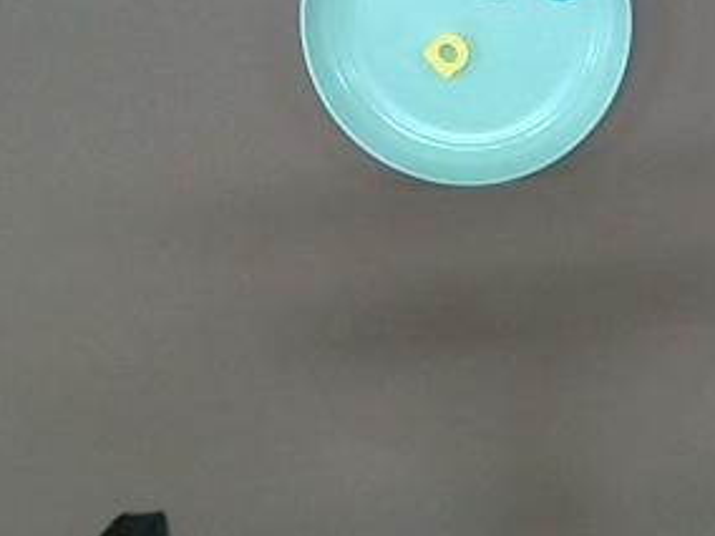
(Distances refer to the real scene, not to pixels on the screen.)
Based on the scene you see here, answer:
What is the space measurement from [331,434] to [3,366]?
0.227 meters

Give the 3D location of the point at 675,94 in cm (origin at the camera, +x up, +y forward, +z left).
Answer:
(10.9, 59.0, -20.1)

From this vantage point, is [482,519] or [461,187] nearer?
[461,187]

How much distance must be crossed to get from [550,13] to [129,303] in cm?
34.0

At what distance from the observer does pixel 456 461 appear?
701mm

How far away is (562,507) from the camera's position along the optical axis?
2.306 ft

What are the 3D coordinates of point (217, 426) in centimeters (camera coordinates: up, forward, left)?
(-10.8, 71.6, 9.3)

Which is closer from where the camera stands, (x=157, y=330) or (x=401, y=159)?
(x=401, y=159)

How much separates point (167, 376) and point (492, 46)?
1.042 ft

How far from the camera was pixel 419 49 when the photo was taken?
23.53 inches

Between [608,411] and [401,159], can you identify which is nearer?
[401,159]

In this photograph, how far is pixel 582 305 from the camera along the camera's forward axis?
0.648 meters

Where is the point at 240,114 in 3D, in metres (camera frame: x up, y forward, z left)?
(0.099, 0.636, 0.073)

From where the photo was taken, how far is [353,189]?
64.3 cm

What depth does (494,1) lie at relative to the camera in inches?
22.89

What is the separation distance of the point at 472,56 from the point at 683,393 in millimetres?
276

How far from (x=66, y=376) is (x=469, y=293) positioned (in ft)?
0.926

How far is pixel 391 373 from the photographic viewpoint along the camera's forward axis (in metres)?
0.684

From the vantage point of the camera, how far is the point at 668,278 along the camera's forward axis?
633mm

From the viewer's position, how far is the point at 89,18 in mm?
629

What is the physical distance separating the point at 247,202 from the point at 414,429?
195mm
